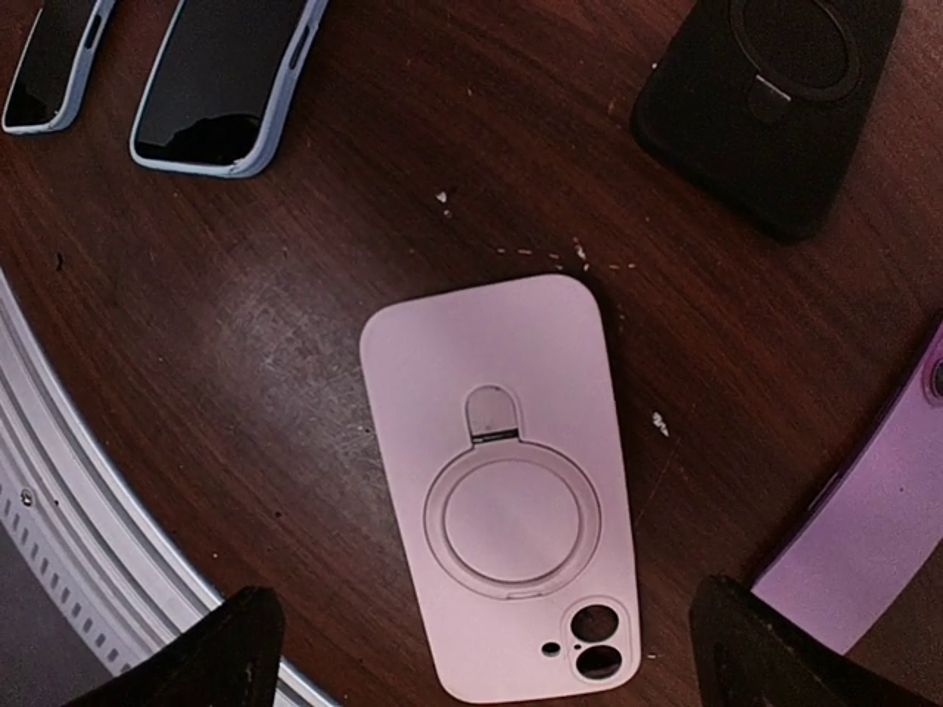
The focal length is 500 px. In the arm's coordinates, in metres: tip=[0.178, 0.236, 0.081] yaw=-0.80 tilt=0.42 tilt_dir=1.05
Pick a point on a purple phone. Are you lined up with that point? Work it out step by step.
Purple phone: at (873, 529)
Spot straight below the gripper: (509, 520)
Offset right in the image ≈ 0.141 m
Offset up in the image ≈ -0.017 m
Image right, in the arm's axes = (cos(yaw), sin(yaw)) = (cos(-0.80), sin(-0.80)) = (0.697, -0.717)
Image up, in the arm's axes = (-sin(yaw), cos(yaw)) = (0.717, 0.697)
Move = offset right * image right + offset up * image up = 0.141 * (0.697, -0.717) + (-0.017) * (0.717, 0.697) = (0.086, -0.113) m
New position = tip + move = (0.178, 0.236) + (0.086, -0.113) = (0.264, 0.123) m
Distance to move = sqrt(0.086^2 + (-0.113)^2) = 0.142 m
Lined up (within 0.02 m)? 0.142 >= 0.02, so no
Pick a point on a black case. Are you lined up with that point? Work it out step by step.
Black case: at (755, 103)
Spot straight below the gripper: (509, 520)
Offset right in the image ≈ 0.085 m
Offset up in the image ≈ 0.133 m
Image right, in the arm's axes = (cos(yaw), sin(yaw)) = (cos(-0.80), sin(-0.80)) = (0.697, -0.717)
Image up, in the arm's axes = (-sin(yaw), cos(yaw)) = (0.717, 0.697)
Move = offset right * image right + offset up * image up = 0.085 * (0.697, -0.717) + 0.133 * (0.717, 0.697) = (0.155, 0.032) m
New position = tip + move = (0.178, 0.236) + (0.155, 0.032) = (0.333, 0.268) m
Distance to move = sqrt(0.155^2 + 0.032^2) = 0.158 m
Lined up (within 0.02 m)? 0.158 >= 0.02, so no
